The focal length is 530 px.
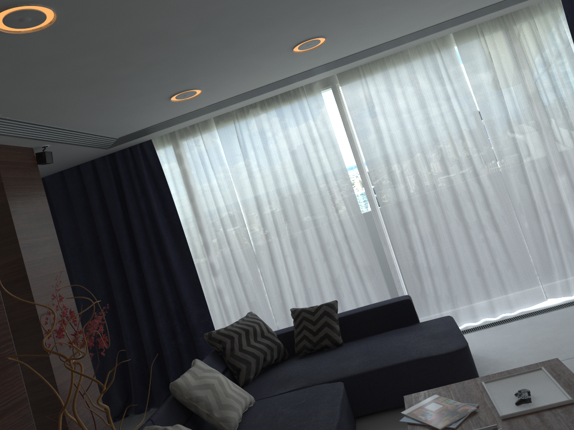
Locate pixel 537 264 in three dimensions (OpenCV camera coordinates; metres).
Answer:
(2.21, 0.43, 4.74)

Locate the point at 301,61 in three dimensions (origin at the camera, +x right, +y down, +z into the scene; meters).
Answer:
(0.11, -1.21, 4.07)

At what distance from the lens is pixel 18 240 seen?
12.3ft

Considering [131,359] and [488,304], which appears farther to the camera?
[131,359]

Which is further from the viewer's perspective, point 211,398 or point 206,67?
point 206,67

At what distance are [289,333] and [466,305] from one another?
1.64m

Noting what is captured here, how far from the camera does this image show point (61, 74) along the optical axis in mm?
2857

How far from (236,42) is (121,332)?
3.46 metres

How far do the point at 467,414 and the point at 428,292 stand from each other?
8.25ft

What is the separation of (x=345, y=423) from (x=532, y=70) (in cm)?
343

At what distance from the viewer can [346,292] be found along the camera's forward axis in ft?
16.8

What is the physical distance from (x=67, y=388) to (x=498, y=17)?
4.65 meters

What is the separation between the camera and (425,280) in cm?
492

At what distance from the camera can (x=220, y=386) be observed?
132 inches

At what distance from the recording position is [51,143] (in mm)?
4212

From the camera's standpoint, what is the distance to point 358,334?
4.43 meters

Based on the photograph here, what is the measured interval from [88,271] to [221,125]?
202 cm

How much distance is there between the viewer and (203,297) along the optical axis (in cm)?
526

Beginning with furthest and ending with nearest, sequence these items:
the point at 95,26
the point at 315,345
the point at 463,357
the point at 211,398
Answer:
the point at 315,345, the point at 463,357, the point at 211,398, the point at 95,26

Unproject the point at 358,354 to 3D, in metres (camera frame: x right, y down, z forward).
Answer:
(0.51, 0.99, 3.88)

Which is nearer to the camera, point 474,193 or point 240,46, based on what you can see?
point 240,46

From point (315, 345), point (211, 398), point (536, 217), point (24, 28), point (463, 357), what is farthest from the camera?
point (536, 217)

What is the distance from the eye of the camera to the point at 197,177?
5277 millimetres
